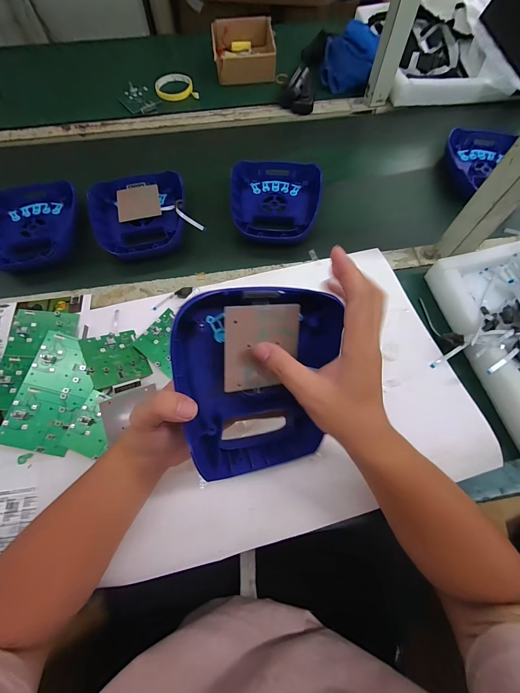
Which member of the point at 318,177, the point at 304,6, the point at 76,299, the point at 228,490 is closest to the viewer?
the point at 228,490

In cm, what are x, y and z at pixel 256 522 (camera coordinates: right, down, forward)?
(-0.4, 20.9, 34.5)

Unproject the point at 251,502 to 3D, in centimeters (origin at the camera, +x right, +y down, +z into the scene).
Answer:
(-1.1, 19.1, 35.4)

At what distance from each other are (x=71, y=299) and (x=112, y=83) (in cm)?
58.1

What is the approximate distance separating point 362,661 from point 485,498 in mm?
223

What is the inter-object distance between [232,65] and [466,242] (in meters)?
0.643

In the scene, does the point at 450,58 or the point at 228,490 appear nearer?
the point at 228,490

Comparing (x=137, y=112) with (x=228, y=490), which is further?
(x=137, y=112)

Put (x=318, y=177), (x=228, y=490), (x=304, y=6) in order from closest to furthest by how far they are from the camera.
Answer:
1. (x=228, y=490)
2. (x=318, y=177)
3. (x=304, y=6)

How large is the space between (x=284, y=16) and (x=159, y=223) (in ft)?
5.508

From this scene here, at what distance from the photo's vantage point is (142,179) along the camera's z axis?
1.810 feet

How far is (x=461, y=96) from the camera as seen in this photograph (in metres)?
0.642

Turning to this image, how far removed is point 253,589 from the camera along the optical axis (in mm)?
425

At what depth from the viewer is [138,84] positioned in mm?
677

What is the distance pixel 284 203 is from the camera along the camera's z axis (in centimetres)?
53.4

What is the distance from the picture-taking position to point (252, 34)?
2.337 ft

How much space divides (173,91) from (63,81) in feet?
0.891

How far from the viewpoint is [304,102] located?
0.634m

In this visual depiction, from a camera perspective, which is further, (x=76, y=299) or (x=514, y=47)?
(x=514, y=47)

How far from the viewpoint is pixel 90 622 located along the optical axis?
44.6 centimetres

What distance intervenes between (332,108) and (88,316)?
0.692 m

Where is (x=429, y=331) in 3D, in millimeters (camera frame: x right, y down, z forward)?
(257, -22, 439)

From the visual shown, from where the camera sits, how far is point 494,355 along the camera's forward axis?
377mm
